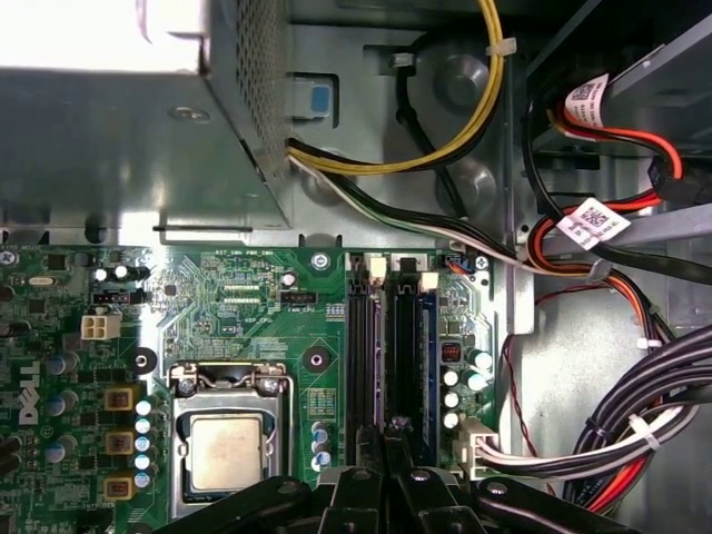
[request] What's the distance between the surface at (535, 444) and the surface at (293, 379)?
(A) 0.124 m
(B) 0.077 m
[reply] A
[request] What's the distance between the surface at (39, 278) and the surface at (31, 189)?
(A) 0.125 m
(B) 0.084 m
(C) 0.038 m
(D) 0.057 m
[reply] B
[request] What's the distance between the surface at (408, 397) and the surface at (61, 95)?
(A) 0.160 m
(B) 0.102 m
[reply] A
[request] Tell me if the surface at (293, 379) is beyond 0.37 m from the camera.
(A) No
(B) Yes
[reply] A
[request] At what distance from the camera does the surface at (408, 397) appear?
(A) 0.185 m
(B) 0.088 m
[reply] A
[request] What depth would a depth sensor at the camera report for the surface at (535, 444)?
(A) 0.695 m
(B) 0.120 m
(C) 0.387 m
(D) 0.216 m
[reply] D
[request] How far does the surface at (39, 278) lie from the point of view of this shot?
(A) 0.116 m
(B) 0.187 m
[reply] B
